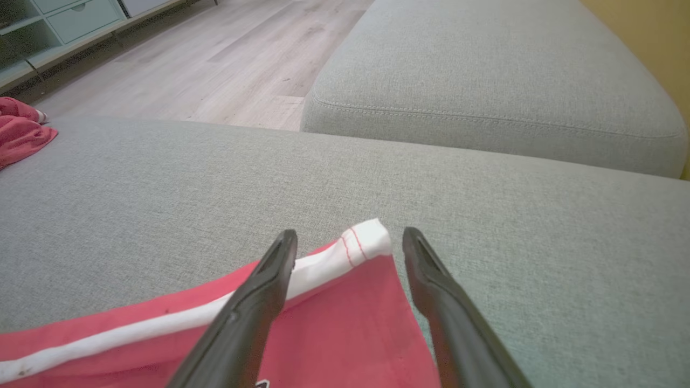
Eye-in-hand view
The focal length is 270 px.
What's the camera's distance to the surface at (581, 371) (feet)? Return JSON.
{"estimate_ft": 0.4}
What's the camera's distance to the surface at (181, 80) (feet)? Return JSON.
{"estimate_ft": 4.4}
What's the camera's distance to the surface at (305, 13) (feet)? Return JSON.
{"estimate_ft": 6.1}
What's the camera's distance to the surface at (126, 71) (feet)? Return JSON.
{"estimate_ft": 4.9}
